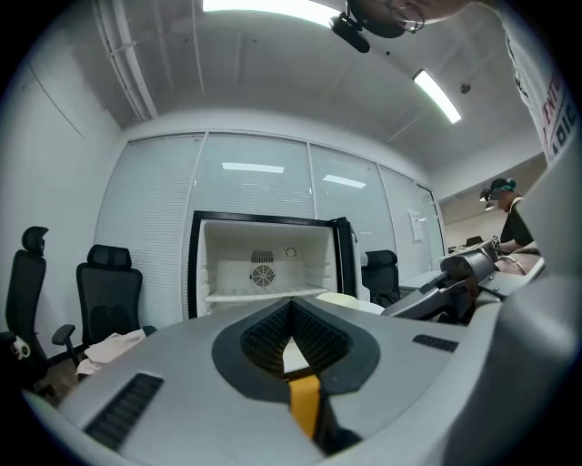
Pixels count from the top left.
Comparing the surface at 410,164 and the fridge at 264,265, the more distant object is the surface at 410,164.
The distance between the lens and the surface at 326,229 is 0.41 m.
The surface at 167,238 lies at roughly 0.80 m from the camera.
Going straight from the surface at 167,238 to the fridge at 264,265 covers 0.85 m.
From where the picture was taken, the surface at 212,317 is about 0.07 m away.
From where the picture was taken, the surface at 371,268 is about 1.05 m away.
When the surface at 389,139 and the surface at 191,146 are compared by distance to the camera, the closer is the surface at 191,146.
